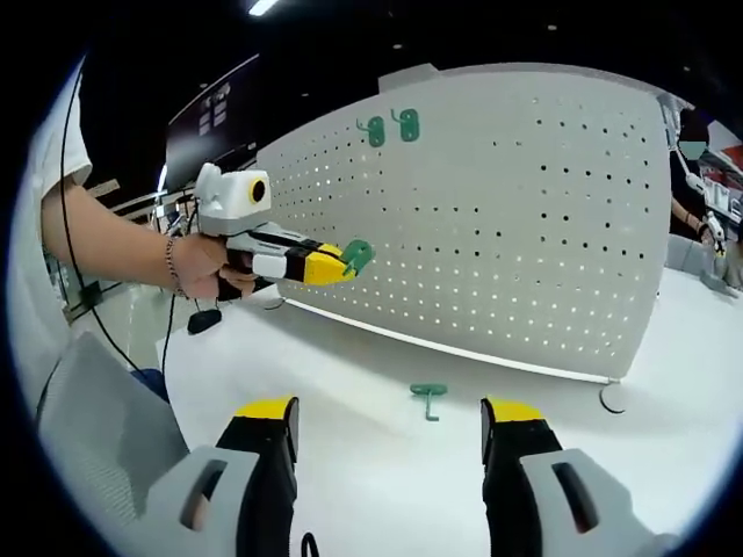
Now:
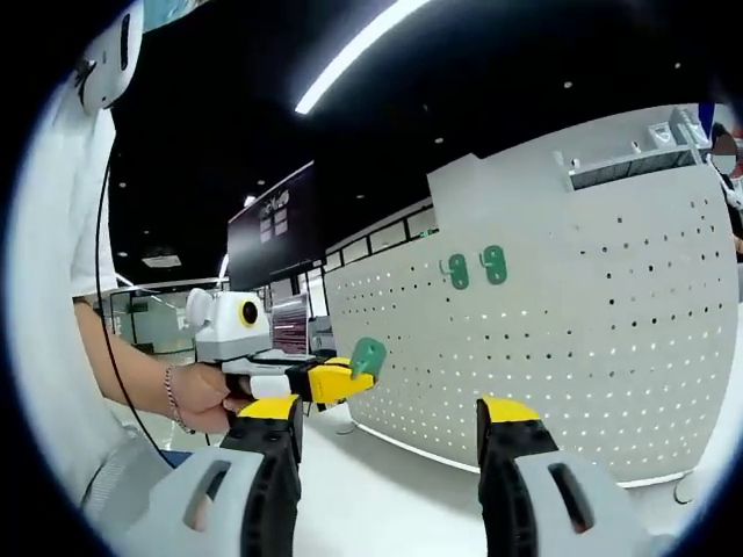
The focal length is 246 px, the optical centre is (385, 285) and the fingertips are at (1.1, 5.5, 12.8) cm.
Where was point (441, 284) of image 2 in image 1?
[360, 145]
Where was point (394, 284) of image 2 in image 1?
[317, 148]
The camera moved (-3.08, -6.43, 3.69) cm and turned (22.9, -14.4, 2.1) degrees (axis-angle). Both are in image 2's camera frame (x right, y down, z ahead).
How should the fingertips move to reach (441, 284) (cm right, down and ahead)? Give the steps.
In image 1: (360, 145)
Lens distortion: too large to triangulate
Estimated depth: about 32.5 cm
Right of the camera: about 7.5 cm
Down from the camera: about 0.0 cm
From the fingertips = (right, down, depth) - fingertips = (7.5, 0.0, 32.5) - (1.1, 5.5, 12.8) = (6.4, -5.5, 19.7) cm
Is that point where the fingertips would close? no
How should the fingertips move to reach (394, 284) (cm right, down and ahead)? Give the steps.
In image 1: (317, 148)
Lens distortion: too large to triangulate
Estimated depth: about 39.1 cm
Right of the camera: about 1.4 cm
Down from the camera: about 0.0 cm
From the fingertips = (right, down, depth) - fingertips = (1.4, 0.0, 39.1) - (1.1, 5.5, 12.8) = (0.3, -5.5, 26.3) cm
Is that point where the fingertips would close? no
